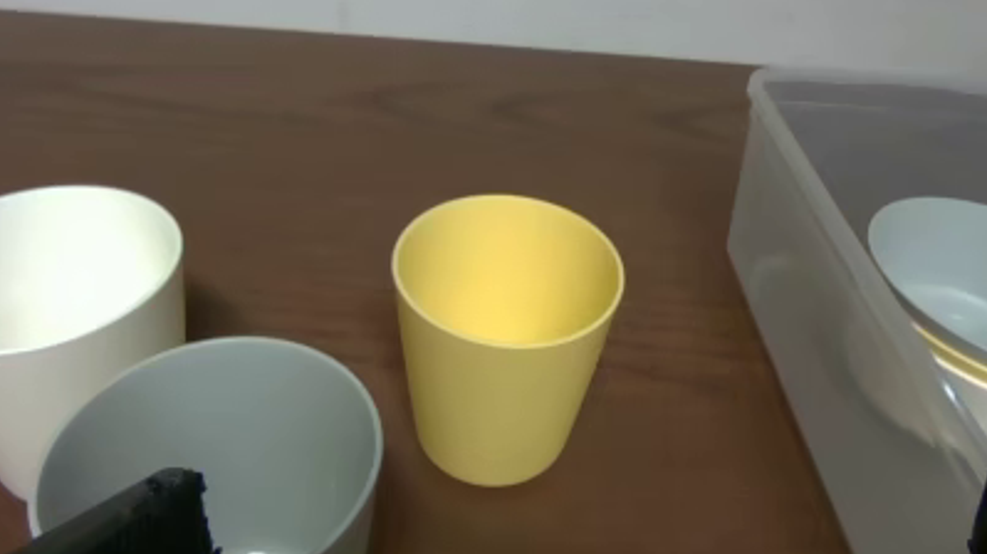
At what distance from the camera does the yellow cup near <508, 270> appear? 11.9 in.
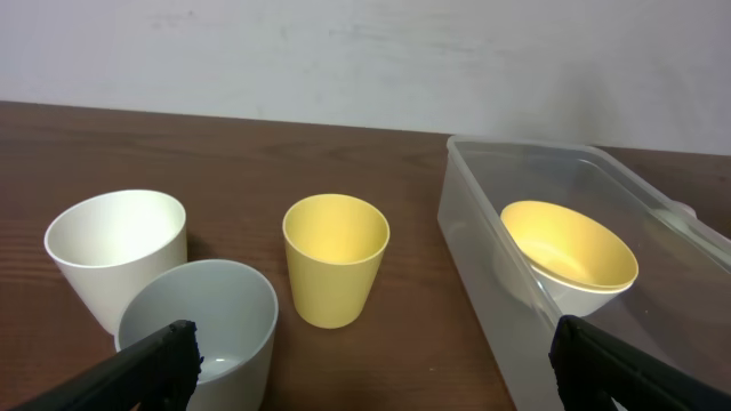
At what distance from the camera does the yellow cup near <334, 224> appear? 11.8 in.
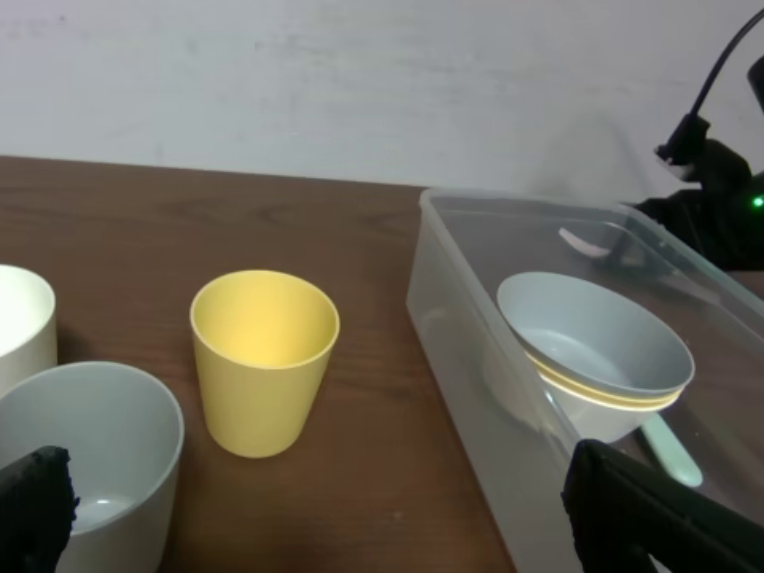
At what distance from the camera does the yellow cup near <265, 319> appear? 11.9 in.
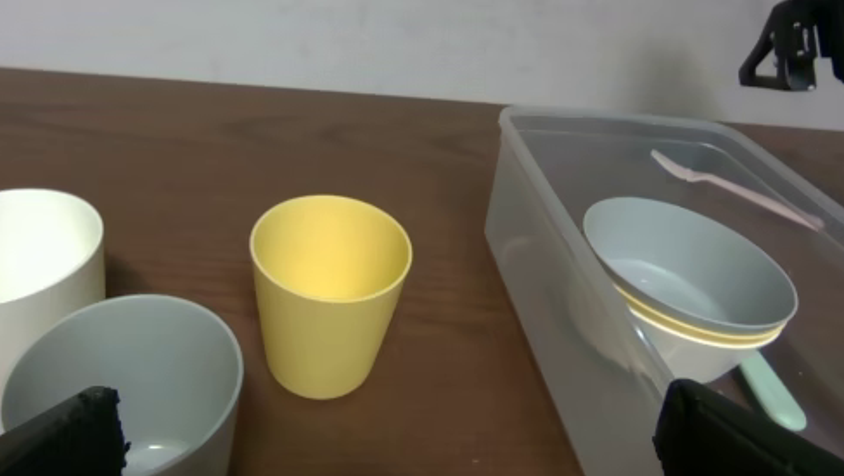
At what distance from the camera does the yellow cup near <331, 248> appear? 11.9 in.
